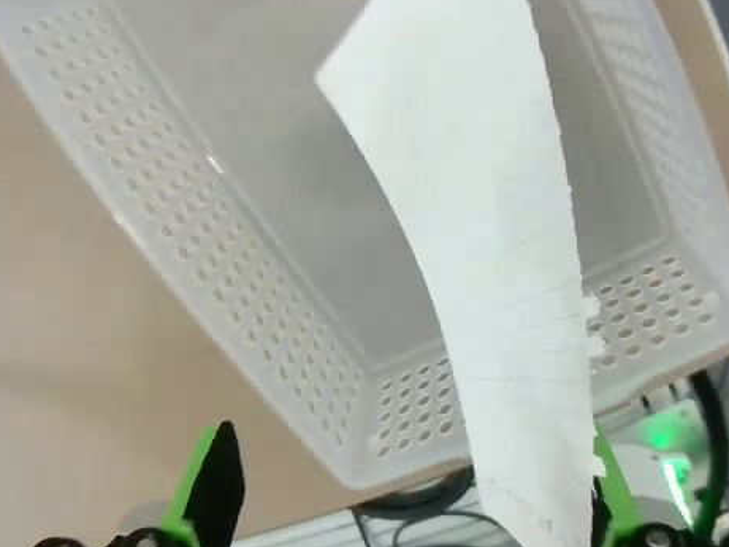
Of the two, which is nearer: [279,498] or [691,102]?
[691,102]

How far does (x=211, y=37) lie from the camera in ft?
0.815

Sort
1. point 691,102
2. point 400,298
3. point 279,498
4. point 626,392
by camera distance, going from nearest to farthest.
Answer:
point 691,102 < point 626,392 < point 400,298 < point 279,498

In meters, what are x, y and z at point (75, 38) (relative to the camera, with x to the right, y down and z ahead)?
(-0.131, -0.103, 0.220)

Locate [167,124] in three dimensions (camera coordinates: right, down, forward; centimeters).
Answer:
(-9.5, -7.1, 26.0)

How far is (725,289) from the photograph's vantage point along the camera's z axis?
0.222 m

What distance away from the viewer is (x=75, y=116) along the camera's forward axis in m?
0.207

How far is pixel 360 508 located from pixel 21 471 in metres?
0.354

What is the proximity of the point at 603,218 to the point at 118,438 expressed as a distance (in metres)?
0.366

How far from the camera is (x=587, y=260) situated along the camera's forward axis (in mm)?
286

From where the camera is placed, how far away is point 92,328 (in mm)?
348

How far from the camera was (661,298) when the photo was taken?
9.87 inches

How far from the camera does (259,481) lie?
1.313 feet

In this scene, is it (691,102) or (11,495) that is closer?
(691,102)

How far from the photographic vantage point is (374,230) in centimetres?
29.1

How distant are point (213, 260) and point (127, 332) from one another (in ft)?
0.429

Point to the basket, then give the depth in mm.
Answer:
(187, 198), 254 mm

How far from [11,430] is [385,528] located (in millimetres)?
419

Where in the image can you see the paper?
(479, 229)
